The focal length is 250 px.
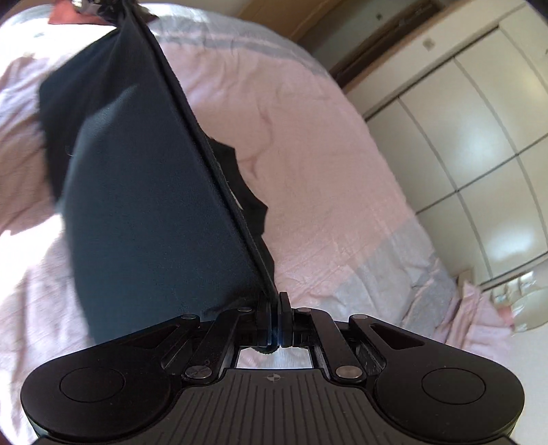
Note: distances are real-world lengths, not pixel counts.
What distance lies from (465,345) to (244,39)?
1.389 meters

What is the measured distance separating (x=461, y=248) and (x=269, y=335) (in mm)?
2257

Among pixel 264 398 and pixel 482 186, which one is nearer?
pixel 264 398

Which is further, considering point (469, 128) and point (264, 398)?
point (469, 128)

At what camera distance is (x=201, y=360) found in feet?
0.204

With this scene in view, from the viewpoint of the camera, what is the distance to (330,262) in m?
0.557

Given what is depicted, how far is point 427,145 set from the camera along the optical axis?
1.650m

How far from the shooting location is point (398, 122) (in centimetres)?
172.5

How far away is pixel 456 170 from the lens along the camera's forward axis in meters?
1.568

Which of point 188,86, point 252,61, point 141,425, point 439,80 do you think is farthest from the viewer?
point 439,80

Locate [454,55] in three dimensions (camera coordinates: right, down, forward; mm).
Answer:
(1413, -1423, 1201)

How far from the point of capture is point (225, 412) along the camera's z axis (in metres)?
0.044

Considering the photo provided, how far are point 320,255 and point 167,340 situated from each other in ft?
1.620

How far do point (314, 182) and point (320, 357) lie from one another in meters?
0.609

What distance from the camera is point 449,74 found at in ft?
4.281

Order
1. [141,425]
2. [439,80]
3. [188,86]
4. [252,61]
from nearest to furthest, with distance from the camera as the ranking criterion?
1. [141,425]
2. [188,86]
3. [252,61]
4. [439,80]

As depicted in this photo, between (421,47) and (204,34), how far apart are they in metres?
1.752

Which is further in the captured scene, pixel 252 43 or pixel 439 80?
pixel 439 80

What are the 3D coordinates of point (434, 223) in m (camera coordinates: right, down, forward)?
(1.352, -0.129, 1.817)

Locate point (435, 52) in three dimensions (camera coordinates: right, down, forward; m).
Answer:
(1.269, -1.447, 1.275)

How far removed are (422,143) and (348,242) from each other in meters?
1.635

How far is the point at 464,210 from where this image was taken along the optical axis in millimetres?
1611

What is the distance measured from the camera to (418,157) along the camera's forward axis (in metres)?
1.733
